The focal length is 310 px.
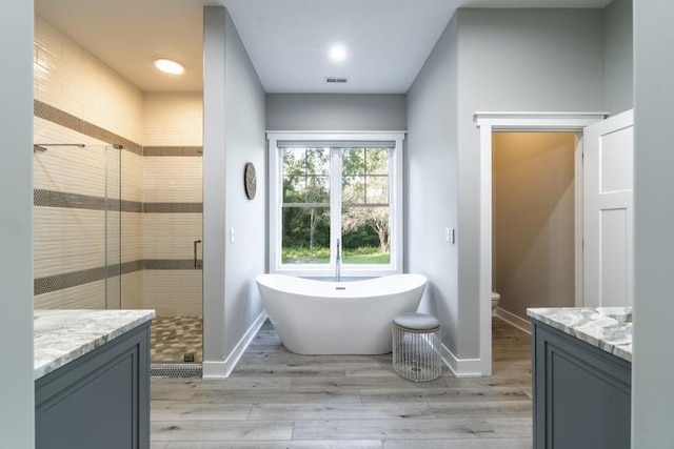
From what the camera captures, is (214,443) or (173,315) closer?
(214,443)

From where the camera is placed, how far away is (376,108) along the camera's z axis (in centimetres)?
403

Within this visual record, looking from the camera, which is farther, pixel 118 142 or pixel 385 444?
pixel 118 142

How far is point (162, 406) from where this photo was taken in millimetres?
2100

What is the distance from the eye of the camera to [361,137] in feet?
13.3

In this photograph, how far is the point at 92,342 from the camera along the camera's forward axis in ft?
3.11

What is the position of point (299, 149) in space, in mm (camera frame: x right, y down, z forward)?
(-506, -1012, 4191)

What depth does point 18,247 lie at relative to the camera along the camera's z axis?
2.03ft

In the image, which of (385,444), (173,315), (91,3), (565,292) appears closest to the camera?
(385,444)

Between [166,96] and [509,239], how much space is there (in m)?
4.64

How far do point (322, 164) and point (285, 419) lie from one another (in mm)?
3041

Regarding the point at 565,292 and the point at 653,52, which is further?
the point at 565,292

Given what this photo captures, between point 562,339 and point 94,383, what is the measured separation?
5.38 feet

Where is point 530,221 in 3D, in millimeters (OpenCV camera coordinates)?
(2192, -36, 3514)

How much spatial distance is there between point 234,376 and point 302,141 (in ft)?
9.31

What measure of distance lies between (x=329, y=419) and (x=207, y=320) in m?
1.18

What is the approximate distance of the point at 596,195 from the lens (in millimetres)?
2400

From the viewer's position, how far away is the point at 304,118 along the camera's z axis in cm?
399

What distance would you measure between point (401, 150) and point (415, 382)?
2756mm

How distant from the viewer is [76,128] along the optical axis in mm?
2938

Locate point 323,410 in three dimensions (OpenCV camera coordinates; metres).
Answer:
(-0.09, 1.22, 2.04)

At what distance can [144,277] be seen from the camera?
3.78 m

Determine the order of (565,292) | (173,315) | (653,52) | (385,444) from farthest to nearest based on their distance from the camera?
(173,315) > (565,292) > (385,444) > (653,52)
